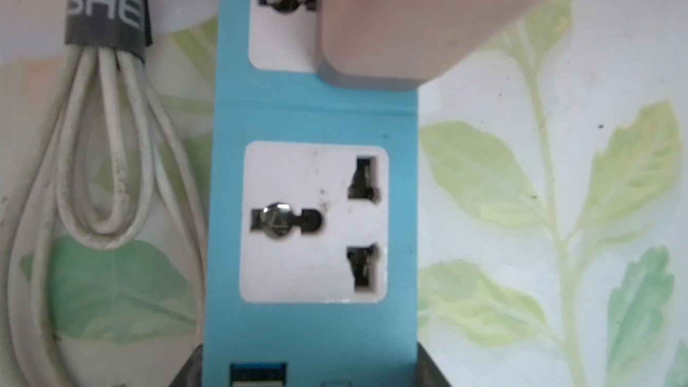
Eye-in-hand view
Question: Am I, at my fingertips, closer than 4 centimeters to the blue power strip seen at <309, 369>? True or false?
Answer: True

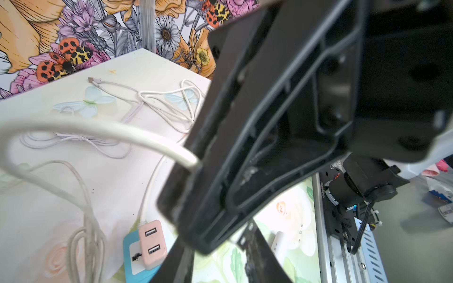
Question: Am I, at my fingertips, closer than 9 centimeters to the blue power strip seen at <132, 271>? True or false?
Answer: False

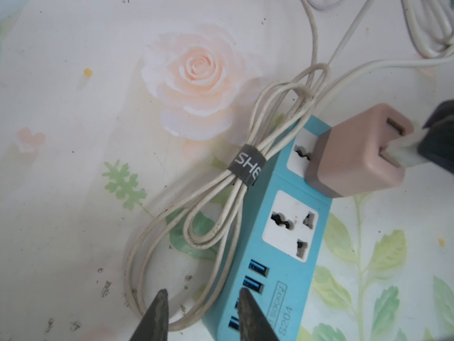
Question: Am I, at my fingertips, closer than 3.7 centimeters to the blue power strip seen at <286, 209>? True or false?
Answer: False

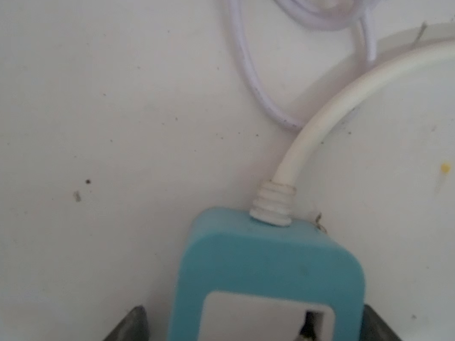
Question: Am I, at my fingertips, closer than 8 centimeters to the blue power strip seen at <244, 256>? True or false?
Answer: True

